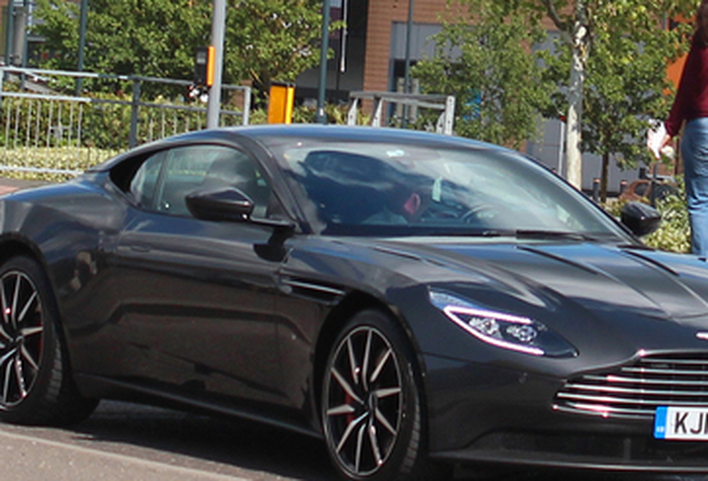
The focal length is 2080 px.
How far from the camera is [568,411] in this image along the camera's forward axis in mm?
6828

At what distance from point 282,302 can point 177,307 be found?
67cm

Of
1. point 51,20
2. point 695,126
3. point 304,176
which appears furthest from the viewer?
point 51,20

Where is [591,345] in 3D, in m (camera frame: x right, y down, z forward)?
(0.79, 0.35, 6.84)

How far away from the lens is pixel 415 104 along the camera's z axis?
112 ft

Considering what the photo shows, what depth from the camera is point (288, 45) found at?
185 feet

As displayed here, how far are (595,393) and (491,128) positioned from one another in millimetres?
43834

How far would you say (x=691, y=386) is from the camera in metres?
6.96

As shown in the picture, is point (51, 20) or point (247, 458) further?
point (51, 20)

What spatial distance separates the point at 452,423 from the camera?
693 cm

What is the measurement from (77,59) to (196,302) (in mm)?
50083

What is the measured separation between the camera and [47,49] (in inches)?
2396

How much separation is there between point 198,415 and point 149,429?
0.33m

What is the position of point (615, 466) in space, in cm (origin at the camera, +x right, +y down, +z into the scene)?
(87, 76, 693)

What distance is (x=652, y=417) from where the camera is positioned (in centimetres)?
691

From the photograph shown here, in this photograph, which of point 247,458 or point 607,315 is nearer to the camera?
point 607,315

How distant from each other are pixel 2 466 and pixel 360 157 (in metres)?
2.00

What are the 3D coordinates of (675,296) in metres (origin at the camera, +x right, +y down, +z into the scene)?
(1.12, 0.19, 7.19)

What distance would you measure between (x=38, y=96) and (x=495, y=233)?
71.7ft

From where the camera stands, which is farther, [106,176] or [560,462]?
[106,176]

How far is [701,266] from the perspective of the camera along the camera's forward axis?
7.80m

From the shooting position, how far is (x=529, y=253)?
7.54 metres

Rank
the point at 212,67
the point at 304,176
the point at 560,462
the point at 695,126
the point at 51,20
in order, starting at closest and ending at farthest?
the point at 560,462 → the point at 304,176 → the point at 695,126 → the point at 212,67 → the point at 51,20
